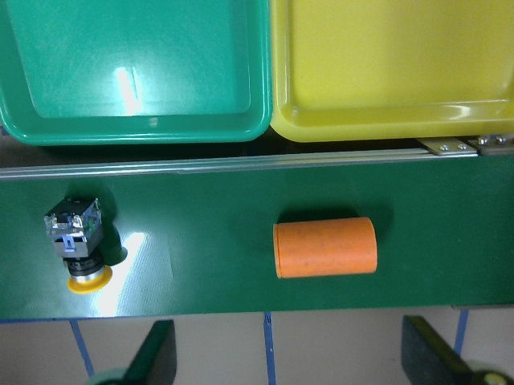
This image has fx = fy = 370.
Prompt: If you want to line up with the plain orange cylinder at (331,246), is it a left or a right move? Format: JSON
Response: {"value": "right"}

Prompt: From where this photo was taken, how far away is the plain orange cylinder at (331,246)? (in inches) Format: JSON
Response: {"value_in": 11.9}

